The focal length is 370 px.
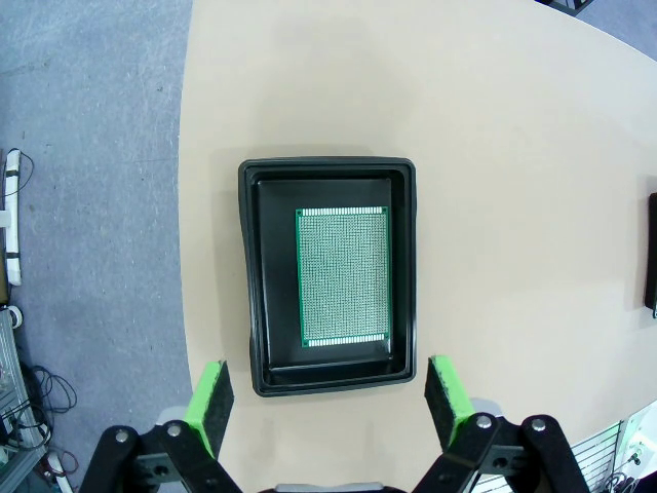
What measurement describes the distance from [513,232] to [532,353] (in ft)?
0.468

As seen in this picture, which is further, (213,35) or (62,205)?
(62,205)

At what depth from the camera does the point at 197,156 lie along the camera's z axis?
290mm

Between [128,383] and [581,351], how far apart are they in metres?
1.340

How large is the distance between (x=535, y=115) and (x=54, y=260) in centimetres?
141.0

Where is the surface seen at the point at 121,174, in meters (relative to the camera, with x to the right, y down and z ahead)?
(-0.692, -0.258, 1.084)

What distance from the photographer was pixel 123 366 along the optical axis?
113.8cm

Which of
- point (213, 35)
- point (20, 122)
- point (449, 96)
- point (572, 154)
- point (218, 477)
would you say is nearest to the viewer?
point (218, 477)

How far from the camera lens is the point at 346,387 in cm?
30.3

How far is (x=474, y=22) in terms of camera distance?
32.0 cm

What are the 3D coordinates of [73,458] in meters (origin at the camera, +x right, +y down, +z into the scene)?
(-1.090, 0.881, 1.124)

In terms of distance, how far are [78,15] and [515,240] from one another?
1597 mm

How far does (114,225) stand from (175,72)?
21.83 inches

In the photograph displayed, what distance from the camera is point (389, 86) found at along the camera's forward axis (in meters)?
0.312

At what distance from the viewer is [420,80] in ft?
1.037

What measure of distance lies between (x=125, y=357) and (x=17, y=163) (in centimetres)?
82.8

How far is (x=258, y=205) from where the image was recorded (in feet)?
0.965

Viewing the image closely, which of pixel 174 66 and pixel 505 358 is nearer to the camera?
pixel 505 358

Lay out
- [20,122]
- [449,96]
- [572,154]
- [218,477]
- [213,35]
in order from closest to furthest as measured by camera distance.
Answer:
[218,477] → [213,35] → [449,96] → [572,154] → [20,122]

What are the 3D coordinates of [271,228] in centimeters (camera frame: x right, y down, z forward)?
(-4.8, -1.9, 30.3)

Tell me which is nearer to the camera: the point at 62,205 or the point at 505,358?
the point at 505,358

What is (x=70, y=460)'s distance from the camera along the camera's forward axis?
3.678 feet

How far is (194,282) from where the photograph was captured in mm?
299
